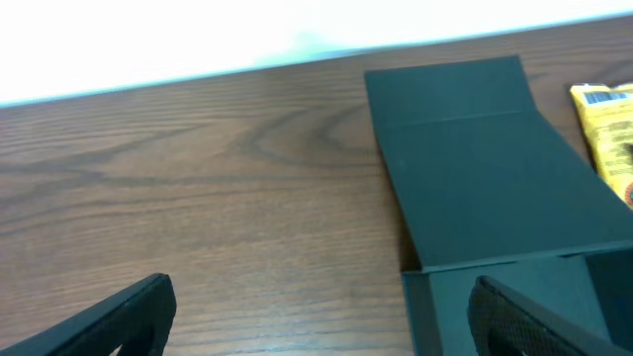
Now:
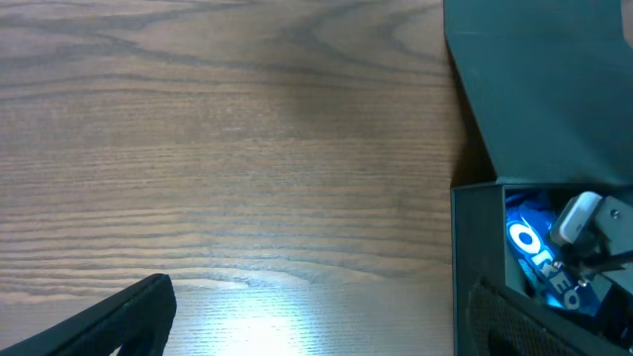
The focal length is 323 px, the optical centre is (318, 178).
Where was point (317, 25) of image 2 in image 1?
[260, 136]
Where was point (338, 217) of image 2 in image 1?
[293, 314]
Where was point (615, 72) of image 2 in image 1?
[532, 144]
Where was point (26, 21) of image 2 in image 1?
[11, 167]
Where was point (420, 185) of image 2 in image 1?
[370, 272]
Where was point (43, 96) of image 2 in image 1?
[20, 230]
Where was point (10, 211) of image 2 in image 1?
out of view
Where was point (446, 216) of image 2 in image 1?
[400, 300]
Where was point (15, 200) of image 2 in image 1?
out of view
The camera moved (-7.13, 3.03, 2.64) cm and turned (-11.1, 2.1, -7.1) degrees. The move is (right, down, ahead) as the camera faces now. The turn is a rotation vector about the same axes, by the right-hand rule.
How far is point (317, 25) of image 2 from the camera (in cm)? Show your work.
Match in image 1: (260, 136)
Lens distortion: small
Without the rotation = (260, 136) rotated by (11.1, -2.1, 7.1) degrees = (255, 61)
Disparity in x = 255 − 317 = -62 px
Pixels from centre = 255 − 318 = -63 px
Depth = (focal length × move right − pixels from centre × move ahead) ÷ disparity = (323 × (-7.13) − (-63) × 2.64) ÷ (-62) = (-2302.99 − (-166.32)) ÷ (-62) = -2136.67 ÷ (-62) = 34.5 cm
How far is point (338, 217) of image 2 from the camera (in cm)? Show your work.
Match in image 1: (293, 314)
Lens distortion: small
Without the rotation = (293, 314) rotated by (11.1, -2.1, 7.1) degrees = (271, 241)
Disparity in x = 271 − 338 = -67 px
Pixels from centre = 271 − 318 = -47 px
Depth = (focal length × move right − pixels from centre × move ahead) ÷ disparity = (323 × (-7.13) − (-47) × 2.64) ÷ (-67) = (-2302.99 − (-124.08)) ÷ (-67) = -2178.91 ÷ (-67) = 32.5 cm
